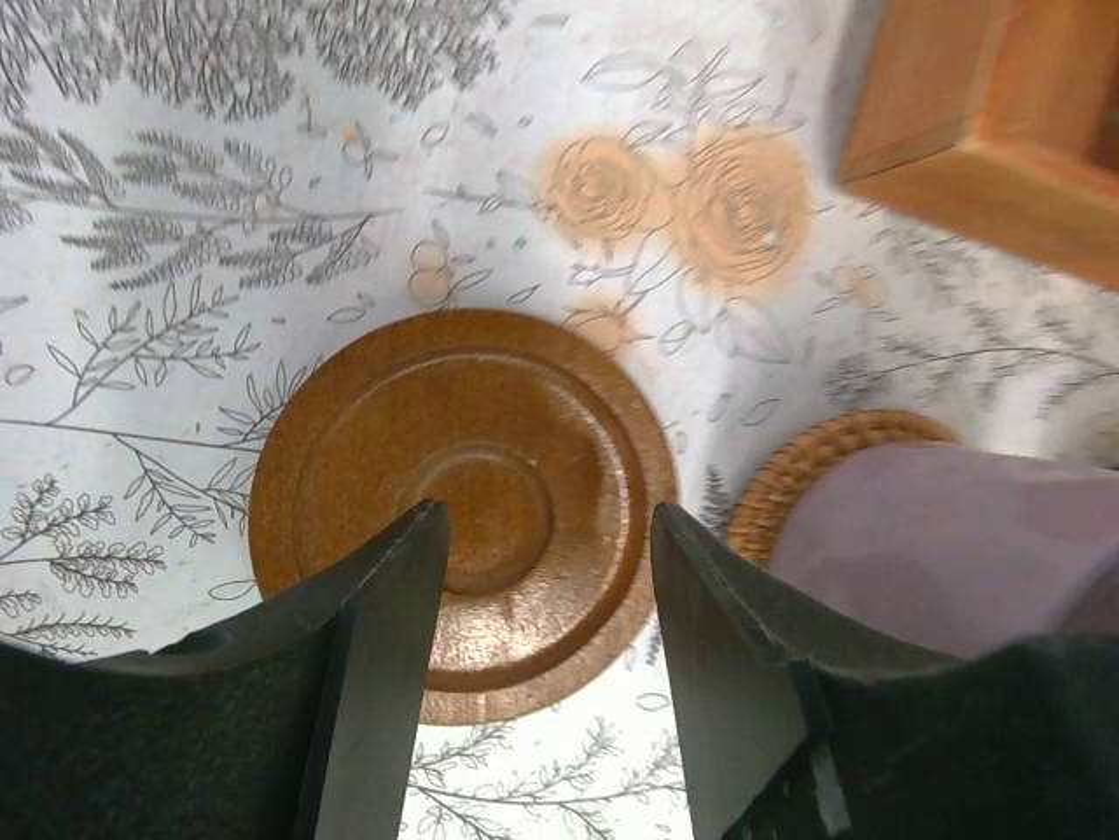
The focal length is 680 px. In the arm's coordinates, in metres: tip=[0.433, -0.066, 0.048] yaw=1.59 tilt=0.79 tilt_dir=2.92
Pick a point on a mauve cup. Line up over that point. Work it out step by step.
Mauve cup: at (962, 552)
Spot straight below the gripper: (522, 488)
Error right in the picture ≈ 0.075 m
Error up in the picture ≈ -0.003 m
Picture right, in the arm's axes = (cos(yaw), sin(yaw)) = (cos(1.59), sin(1.59)) = (-0.019, 1.000)
Picture up, in the arm's axes = (-sin(yaw), cos(yaw)) = (-1.000, -0.019)
Move = error right * picture right + error up * picture up = 0.075 * (-0.019, 1.000) + (-0.003) * (-1.000, -0.019) = (0.002, 0.075) m
Goal = tip + move = (0.433, -0.066) + (0.002, 0.075) = (0.435, 0.009) m
Length of the move = sqrt(0.002^2 + 0.075^2) = 0.075 m
Lined up before the move (within 0.02 m)? 0.075 >= 0.02, so no
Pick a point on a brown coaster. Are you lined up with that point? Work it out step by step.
Brown coaster: at (495, 415)
Spot straight below the gripper: (522, 488)
Error right in the picture ≈ -0.008 m
Error up in the picture ≈ 0.019 m
Picture right, in the arm's axes = (cos(yaw), sin(yaw)) = (cos(1.59), sin(1.59)) = (-0.019, 1.000)
Picture up, in the arm's axes = (-sin(yaw), cos(yaw)) = (-1.000, -0.019)
Move = error right * picture right + error up * picture up = -0.008 * (-0.019, 1.000) + 0.019 * (-1.000, -0.019) = (-0.019, -0.008) m
Goal = tip + move = (0.433, -0.066) + (-0.019, -0.008) = (0.414, -0.074) m
Length of the move = sqrt((-0.019)^2 + (-0.008)^2) = 0.021 m
Lined up (within 0.02 m)? 0.021 >= 0.02, so no
